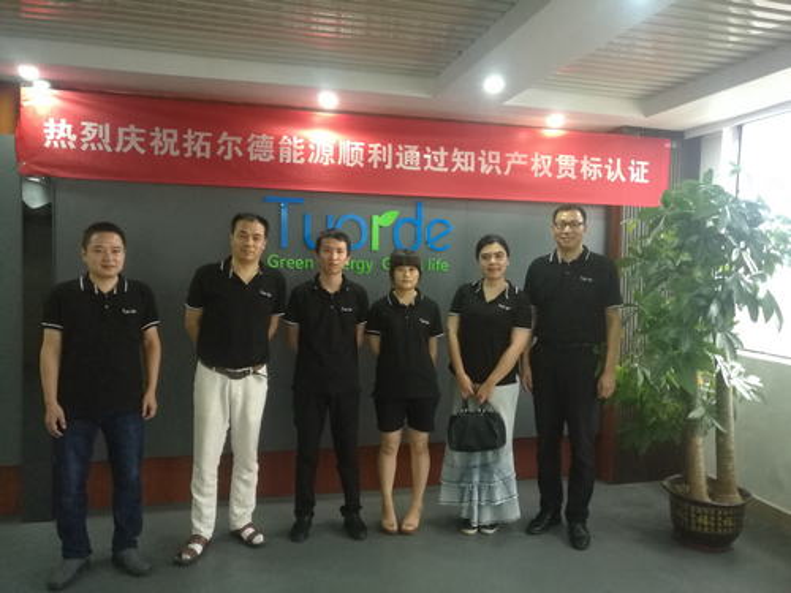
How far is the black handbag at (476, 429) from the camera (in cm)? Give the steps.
Endpoints: (447, 427), (505, 426)
Real size ≈ 30.2 cm
Size in pixels = √((505 − 447)² + (427 − 426)²) = 58 px
Focal length ≈ 620 px
Depth = focal length × real size / size in pixels = 620 × 30.2 / 58 = 322.8 cm
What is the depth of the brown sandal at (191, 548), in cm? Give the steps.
Endpoints: (202, 536), (179, 565)
Real size ≈ 18.2 cm
Size in pixels = √((202 − 179)² + (565 − 536)²) = 37 px
Depth = focal length × real size / size in pixels = 620 × 18.2 / 37 = 305.0 cm
